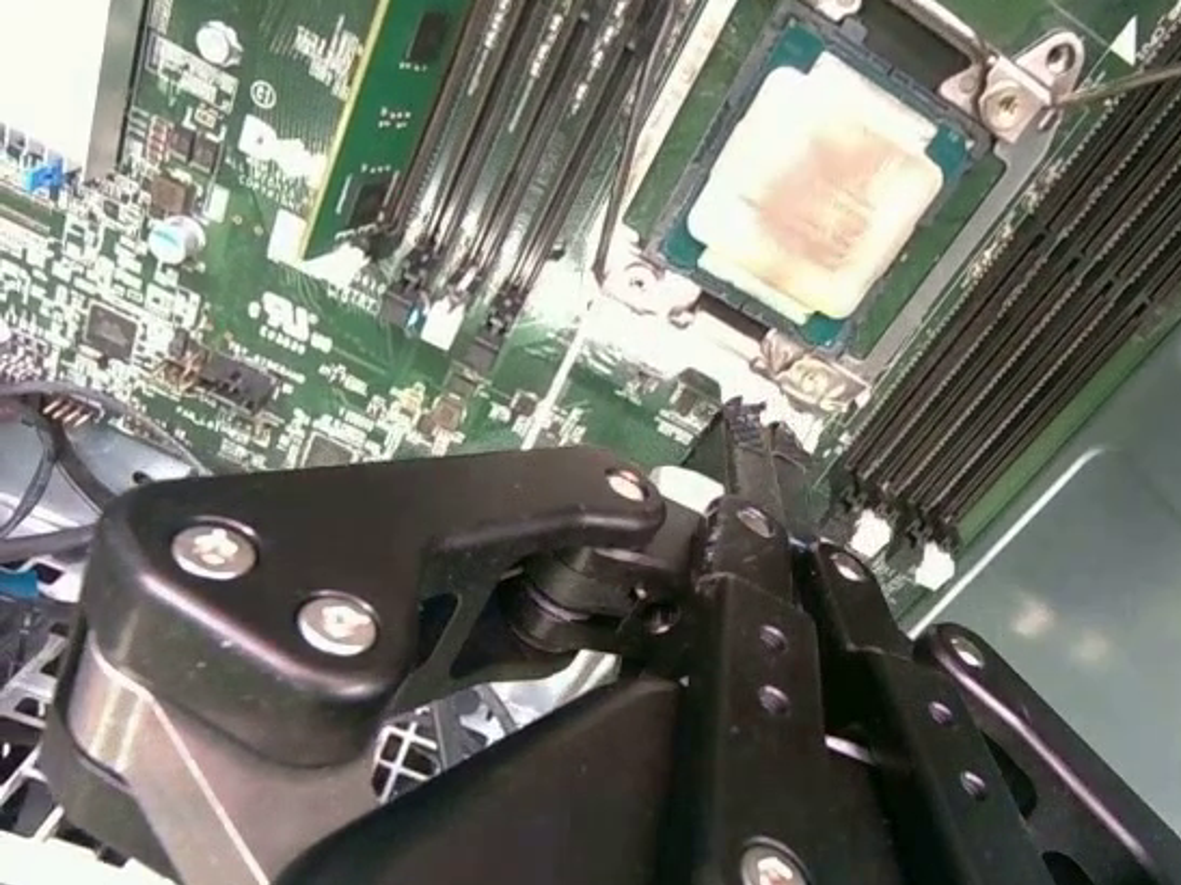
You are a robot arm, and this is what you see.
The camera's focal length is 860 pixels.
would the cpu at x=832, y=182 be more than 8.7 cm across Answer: no
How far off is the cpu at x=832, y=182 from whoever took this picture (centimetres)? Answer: 17.7 cm
